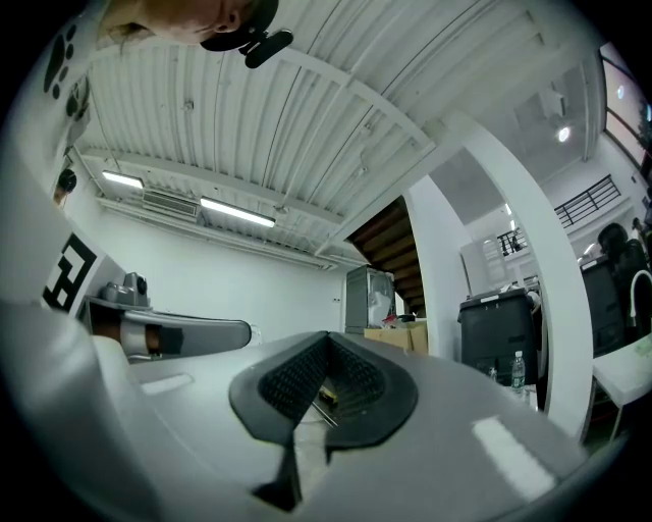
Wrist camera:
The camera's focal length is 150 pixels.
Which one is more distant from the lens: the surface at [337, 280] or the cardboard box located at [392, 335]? I'd go with the surface at [337, 280].
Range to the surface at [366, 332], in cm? 135.3 cm from the camera.
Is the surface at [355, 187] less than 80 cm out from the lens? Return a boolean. false
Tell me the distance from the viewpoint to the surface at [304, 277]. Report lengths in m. The depth is 3.567 m.
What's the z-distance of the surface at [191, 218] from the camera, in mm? Around 2242 mm.
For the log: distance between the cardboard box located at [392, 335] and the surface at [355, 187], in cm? I get 179.3 cm.
